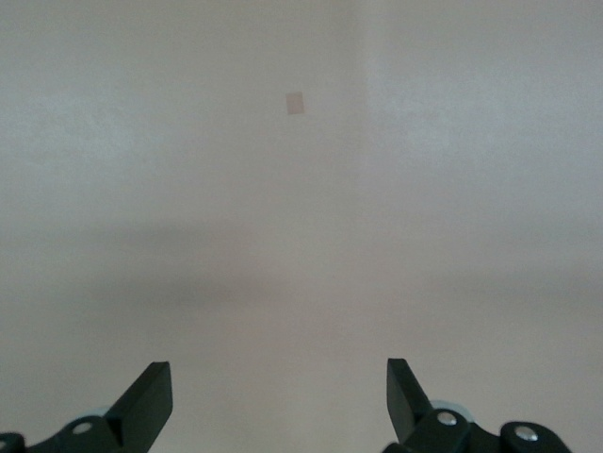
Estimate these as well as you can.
Using depth, how far is pixel (398, 183) from pixel (279, 75)? Roughly is fine.
Answer:
~23 cm.
How far off is pixel (570, 326) from pixel (161, 61)? Roughly is fine.
Answer:
~73 cm.
What is the distance between the camera and pixel (161, 61)? Roughly is fine.
Answer:
~50 cm.
Find which of pixel (34, 404) and pixel (279, 75) lies farther from the camera.
Answer:
Pixel (34, 404).
Let me know the depth of pixel (398, 183). Roughly is fine.
Answer:
~53 cm.
Camera-to-pixel (544, 140) range? Roughly is fine.
Answer:
~52 cm.
How far is pixel (93, 325) from where the picture was taken? Roughly is fine.
Answer:
~57 cm.
